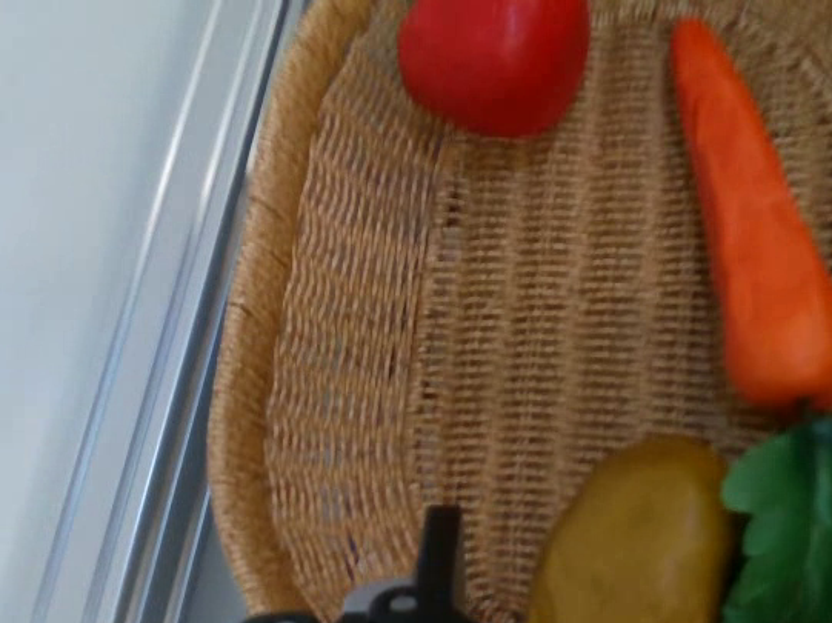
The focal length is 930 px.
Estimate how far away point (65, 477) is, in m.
0.46
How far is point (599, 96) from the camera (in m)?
0.40
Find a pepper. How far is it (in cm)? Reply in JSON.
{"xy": [494, 65], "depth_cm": 35.0}
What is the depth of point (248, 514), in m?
0.32
